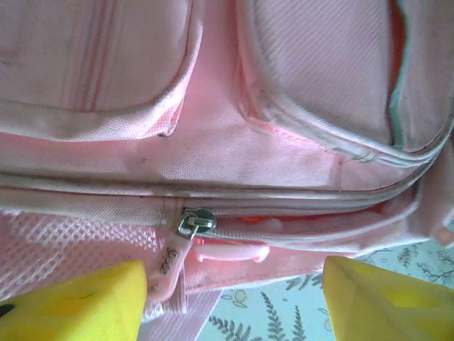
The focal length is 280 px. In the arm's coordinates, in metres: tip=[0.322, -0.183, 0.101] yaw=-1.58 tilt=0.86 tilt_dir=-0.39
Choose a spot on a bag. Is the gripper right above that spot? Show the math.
Bag: at (298, 78)
Where the gripper would land: (197, 270)
Offset right in the picture ≈ 0.021 m
Offset up in the picture ≈ 0.071 m
Picture right, in the arm's axes = (cos(yaw), sin(yaw)) = (cos(-1.58), sin(-1.58)) = (-0.009, -1.000)
Picture up, in the arm's axes = (-sin(yaw), cos(yaw)) = (1.000, -0.009)
Move = offset right * picture right + offset up * picture up = 0.021 * (-0.009, -1.000) + 0.071 * (1.000, -0.009) = (0.071, -0.022) m
Goal = tip + move = (0.322, -0.183) + (0.071, -0.022) = (0.393, -0.205) m
Length of the move = sqrt(0.071^2 + (-0.022)^2) = 0.074 m
Lined up (within 0.02 m)? 0.074 >= 0.02, so no
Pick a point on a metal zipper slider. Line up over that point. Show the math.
Metal zipper slider: at (195, 222)
Where the gripper would land: (197, 270)
Offset right in the picture ≈ -0.010 m
Offset up in the picture ≈ 0.018 m
Picture right, in the arm's axes = (cos(yaw), sin(yaw)) = (cos(-1.58), sin(-1.58)) = (-0.009, -1.000)
Picture up, in the arm's axes = (-sin(yaw), cos(yaw)) = (1.000, -0.009)
Move = offset right * picture right + offset up * picture up = -0.010 * (-0.009, -1.000) + 0.018 * (1.000, -0.009) = (0.018, 0.010) m
Goal = tip + move = (0.322, -0.183) + (0.018, 0.010) = (0.340, -0.173) m
Length of the move = sqrt(0.018^2 + 0.010^2) = 0.021 m
Lined up already (within 0.02 m)? 0.021 >= 0.02, so no
